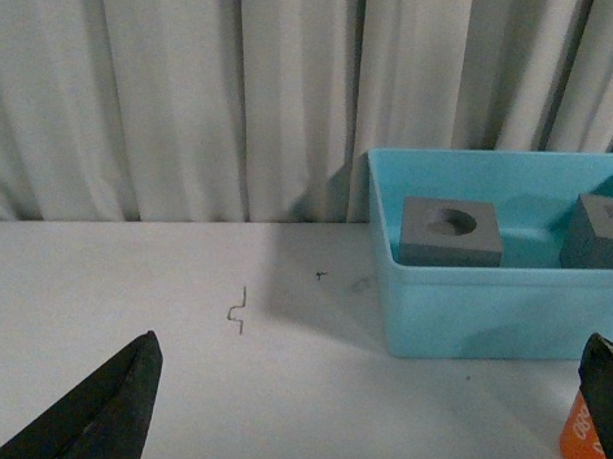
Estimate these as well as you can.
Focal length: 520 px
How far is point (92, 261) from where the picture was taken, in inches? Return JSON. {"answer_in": 22.7}
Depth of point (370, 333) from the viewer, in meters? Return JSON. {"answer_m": 0.482}
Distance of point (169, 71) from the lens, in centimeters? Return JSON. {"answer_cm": 53.6}
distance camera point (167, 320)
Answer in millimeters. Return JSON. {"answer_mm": 496}
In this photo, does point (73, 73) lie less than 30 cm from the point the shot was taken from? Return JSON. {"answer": false}
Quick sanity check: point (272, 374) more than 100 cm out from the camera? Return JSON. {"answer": false}
